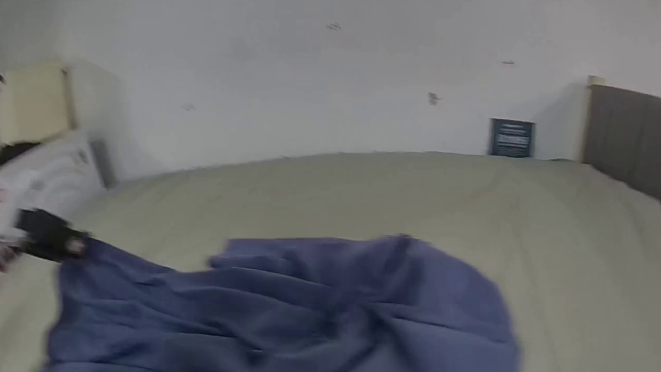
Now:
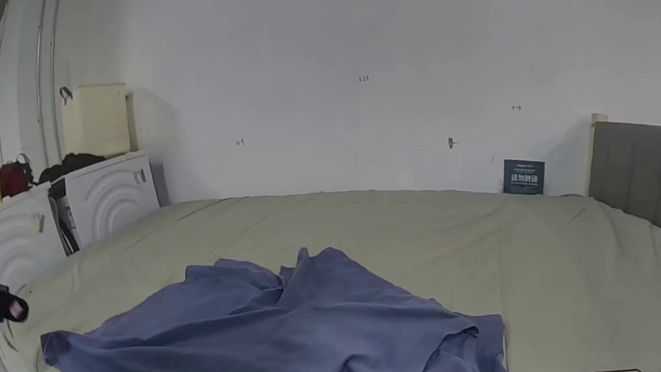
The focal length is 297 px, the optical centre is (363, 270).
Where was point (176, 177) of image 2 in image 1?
[120, 153]
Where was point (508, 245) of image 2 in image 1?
[525, 229]
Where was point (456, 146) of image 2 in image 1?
[438, 104]
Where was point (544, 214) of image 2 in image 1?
[549, 189]
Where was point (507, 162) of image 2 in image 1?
[494, 121]
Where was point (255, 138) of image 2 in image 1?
[205, 101]
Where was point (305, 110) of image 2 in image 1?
[262, 65]
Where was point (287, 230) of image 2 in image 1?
[247, 213]
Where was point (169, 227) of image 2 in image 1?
[111, 216]
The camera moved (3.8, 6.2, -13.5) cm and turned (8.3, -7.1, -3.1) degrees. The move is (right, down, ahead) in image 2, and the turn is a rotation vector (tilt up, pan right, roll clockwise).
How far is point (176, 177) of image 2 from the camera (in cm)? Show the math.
Same point in image 1: (120, 153)
Lens distortion: too large to triangulate
Estimated depth: about 147.0 cm
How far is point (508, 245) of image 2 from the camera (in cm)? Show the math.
Same point in image 1: (525, 229)
Lens distortion: too large to triangulate
Estimated depth: about 55.8 cm
